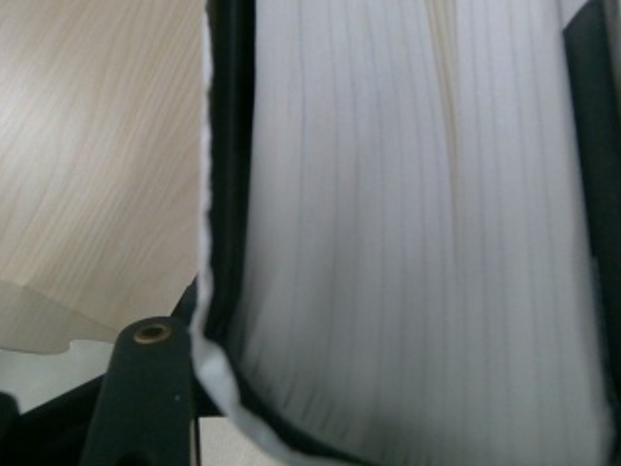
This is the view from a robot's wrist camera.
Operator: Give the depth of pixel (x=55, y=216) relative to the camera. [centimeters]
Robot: 28.8 centimeters
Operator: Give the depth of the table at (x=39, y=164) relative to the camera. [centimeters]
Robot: 30.4 centimeters
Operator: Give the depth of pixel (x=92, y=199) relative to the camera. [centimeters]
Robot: 29.0 centimeters
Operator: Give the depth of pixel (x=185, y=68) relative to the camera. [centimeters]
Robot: 32.0 centimeters
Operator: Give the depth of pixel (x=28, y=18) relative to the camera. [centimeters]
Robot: 35.6 centimeters
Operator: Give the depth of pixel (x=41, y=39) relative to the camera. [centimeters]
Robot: 34.6 centimeters
